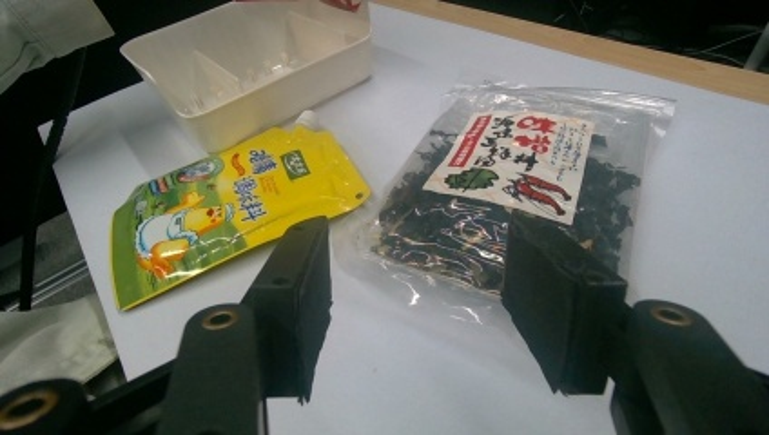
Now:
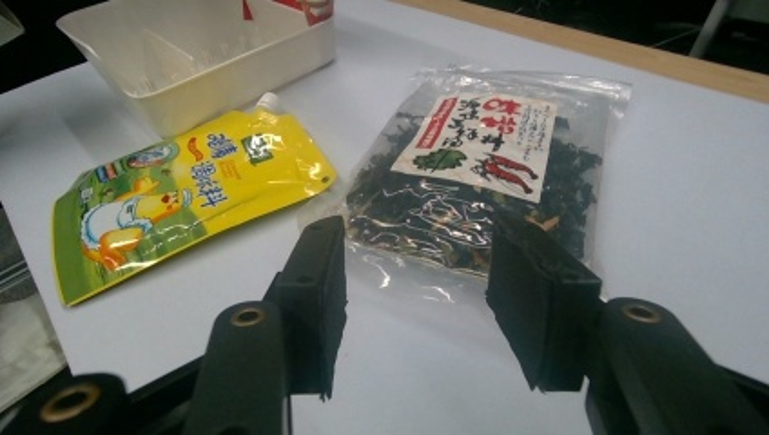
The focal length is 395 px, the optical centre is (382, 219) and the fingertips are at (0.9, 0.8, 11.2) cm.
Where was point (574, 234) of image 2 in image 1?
[607, 258]
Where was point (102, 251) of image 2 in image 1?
[153, 260]
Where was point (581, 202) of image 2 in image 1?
[616, 224]
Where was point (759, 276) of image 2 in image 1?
out of view
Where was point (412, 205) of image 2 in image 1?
[443, 225]
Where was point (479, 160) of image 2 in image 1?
[511, 180]
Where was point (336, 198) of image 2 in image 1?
[369, 215]
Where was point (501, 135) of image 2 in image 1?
[534, 154]
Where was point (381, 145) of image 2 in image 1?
[414, 163]
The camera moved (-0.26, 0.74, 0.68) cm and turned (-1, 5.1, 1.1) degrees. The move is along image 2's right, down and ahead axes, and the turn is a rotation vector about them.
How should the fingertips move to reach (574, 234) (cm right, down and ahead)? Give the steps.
In image 1: (607, 258)
Lens distortion: small
Corrected for the turn = (607, 258) rotated by (1, -5.1, -1.1) degrees = (563, 246)
Shift in y = 246 - 234 = 12 px
Pixels from centre = 246 - 219 = 27 px
Depth = (focal length * move down - pixels from centre * move ahead) / shift = (395 * 0.74 - 27 * 0.68) / 12 = (292.3 - 18.36) / 12 = 273.94 / 12 = 22.8 cm
Right of the camera = (x - centre x) * depth / focal length = (574 - 382) * 22.8 / 395 = 11.1 cm
Down from the camera = (y - centre y) * depth / focal length = (234 - 219) * 22.8 / 395 = 0.9 cm
Offset = (right, down, depth) - fingertips = (11.1, 0.9, 22.8) - (0.9, 0.8, 11.2) = (10.2, 0.1, 11.6) cm
Between the fingers? no
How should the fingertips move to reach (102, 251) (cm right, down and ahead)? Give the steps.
In image 1: (153, 260)
Lens distortion: small
Corrected for the turn = (153, 260) rotated by (1, -5.1, -1.1) degrees = (105, 260)
Shift in y = 260 - 251 = 9 px, too small to triangulate
Depth by eye ≈ 26.5 cm
Right of the camera ≈ -19.0 cm
Down from the camera ≈ 2.2 cm
Offset = (right, down, depth) - fingertips = (-19.0, 2.2, 26.5) - (0.9, 0.8, 11.2) = (-19.9, 1.4, 15.3) cm
Between the fingers? no
